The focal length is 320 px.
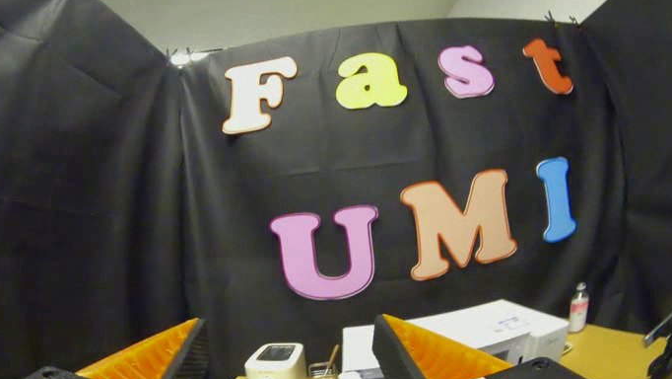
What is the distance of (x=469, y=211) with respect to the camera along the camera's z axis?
0.855 m

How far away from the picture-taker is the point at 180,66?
1115 millimetres

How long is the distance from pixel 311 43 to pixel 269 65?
198 millimetres

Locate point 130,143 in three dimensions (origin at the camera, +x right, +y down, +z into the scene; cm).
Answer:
(-60.0, -15.0, 77.5)

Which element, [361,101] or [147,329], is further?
[361,101]

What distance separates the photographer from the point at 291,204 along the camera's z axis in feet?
3.062

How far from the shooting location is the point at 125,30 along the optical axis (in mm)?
788

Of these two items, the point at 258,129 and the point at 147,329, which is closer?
the point at 147,329

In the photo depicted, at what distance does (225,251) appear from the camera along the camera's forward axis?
908 mm

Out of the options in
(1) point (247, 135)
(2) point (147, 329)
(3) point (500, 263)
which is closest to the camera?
(2) point (147, 329)

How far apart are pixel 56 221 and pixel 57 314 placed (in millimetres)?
225

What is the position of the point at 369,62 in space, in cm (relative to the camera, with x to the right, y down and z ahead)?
(13.5, -51.0, 104.5)

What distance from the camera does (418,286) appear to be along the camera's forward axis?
0.831 m

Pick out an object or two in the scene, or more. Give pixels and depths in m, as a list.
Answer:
- toaster (275,374): 0.585 m
- microwave (504,327): 0.489 m

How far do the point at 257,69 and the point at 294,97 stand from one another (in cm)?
20.8

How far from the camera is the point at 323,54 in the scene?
1.076 meters

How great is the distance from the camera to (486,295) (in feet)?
2.658

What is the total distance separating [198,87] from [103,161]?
1.878ft
